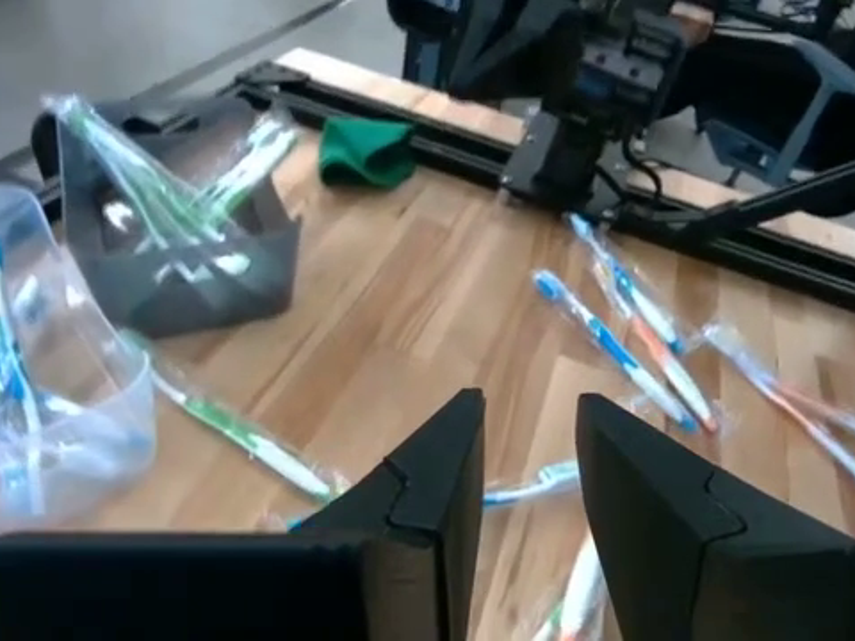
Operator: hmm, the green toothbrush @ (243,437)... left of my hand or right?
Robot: That's left.
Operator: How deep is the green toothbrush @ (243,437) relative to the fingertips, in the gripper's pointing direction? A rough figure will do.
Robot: Around 0.21 meters to go.
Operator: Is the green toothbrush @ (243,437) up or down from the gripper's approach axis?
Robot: You'd move down.
